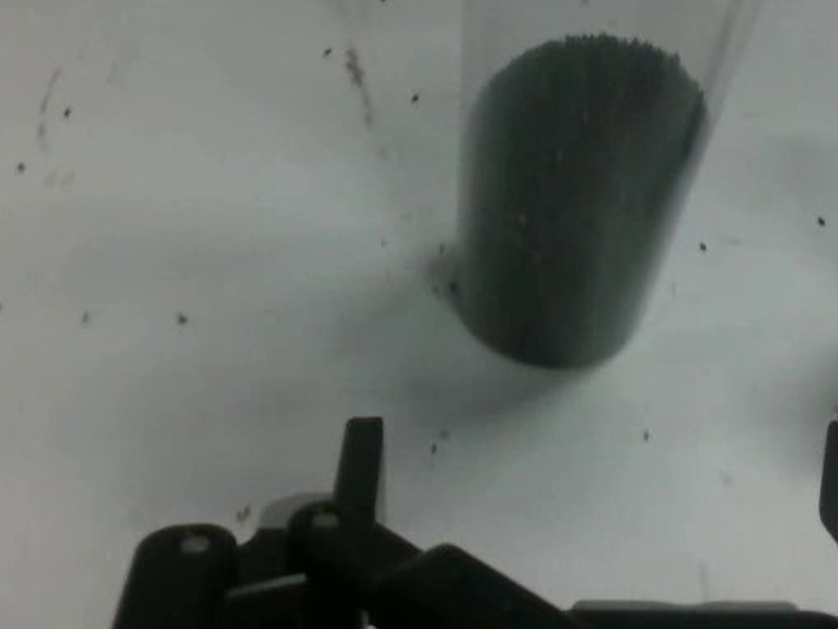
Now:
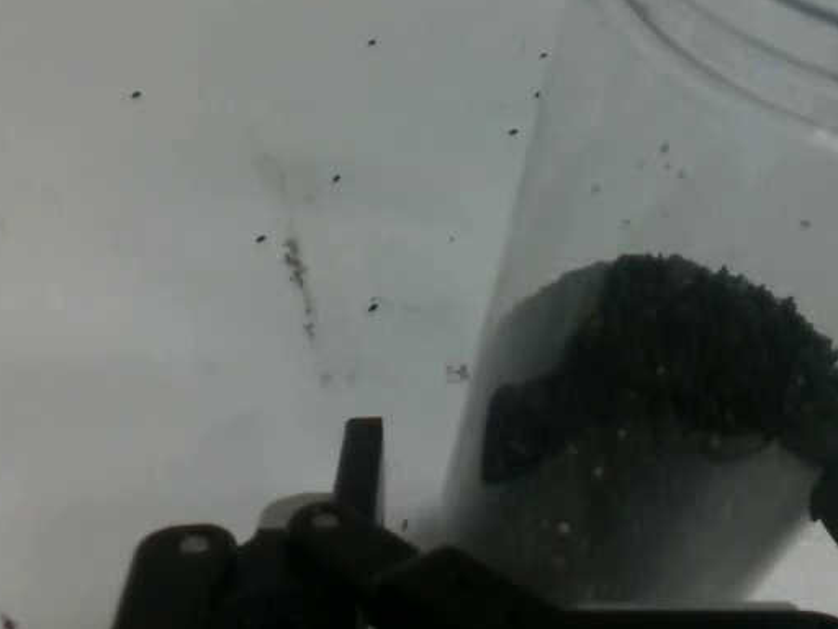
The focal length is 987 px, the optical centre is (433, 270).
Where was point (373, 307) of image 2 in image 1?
[415, 98]
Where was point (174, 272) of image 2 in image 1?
[264, 81]
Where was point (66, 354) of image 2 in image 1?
[193, 145]
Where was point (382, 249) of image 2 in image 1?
[421, 53]
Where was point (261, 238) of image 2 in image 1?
[327, 51]
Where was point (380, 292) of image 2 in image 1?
[419, 85]
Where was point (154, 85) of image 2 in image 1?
out of view
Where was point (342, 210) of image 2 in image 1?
[389, 24]
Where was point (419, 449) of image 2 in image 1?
[451, 199]
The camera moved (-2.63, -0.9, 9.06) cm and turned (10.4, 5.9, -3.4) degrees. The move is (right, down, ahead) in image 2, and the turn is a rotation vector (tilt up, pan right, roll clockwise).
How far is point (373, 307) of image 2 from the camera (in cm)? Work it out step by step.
Match in image 1: (415, 98)
Lens distortion: small
Corrected for the turn = (415, 98) rotated by (-10.4, -5.9, 3.4) degrees = (318, 275)
Shift in x = 318 - 373 = -55 px
Pixels from centre = 318 - 433 = -115 px
Depth = (focal length * move right - pixels from centre * move ahead) / shift = (987 * (-2.63) - (-115) * 9.06) / (-55) = (-2595.81 - (-1041.9)) / (-55) = -1553.91 / (-55) = 28.3 cm
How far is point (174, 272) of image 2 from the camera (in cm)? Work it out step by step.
Match in image 1: (264, 81)
Lens distortion: small
Corrected for the turn = (264, 81) rotated by (-10.4, -5.9, 3.4) degrees = (168, 248)
Shift in y = 248 - 272 = -24 px
Pixels from centre = 248 - 270 = -22 px
Depth = (focal length * move down - pixels from centre * move ahead) / shift = (987 * (-0.9) - (-22) * 9.06) / (-24) = (-888.3 - (-199.32)) / (-24) = -688.98 / (-24) = 28.7 cm
